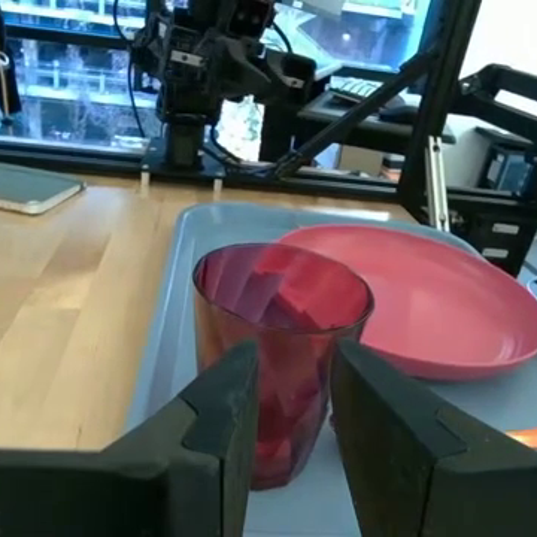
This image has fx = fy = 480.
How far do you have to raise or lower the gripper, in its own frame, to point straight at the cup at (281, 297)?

down 5.7 centimetres

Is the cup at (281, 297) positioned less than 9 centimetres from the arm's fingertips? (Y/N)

N

